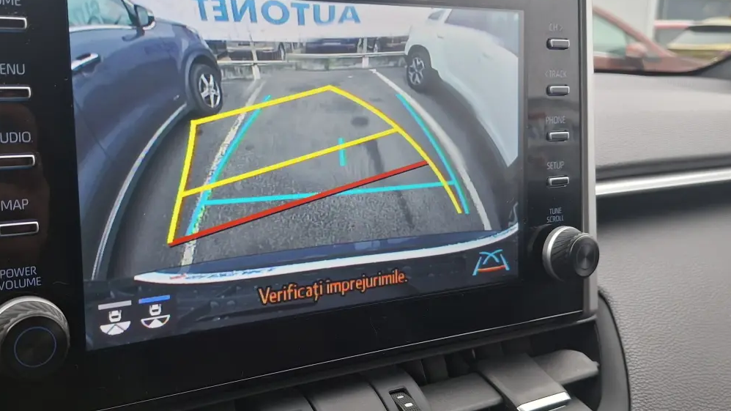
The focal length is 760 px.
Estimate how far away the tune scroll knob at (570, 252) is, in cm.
30.8
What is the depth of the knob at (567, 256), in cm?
30.8
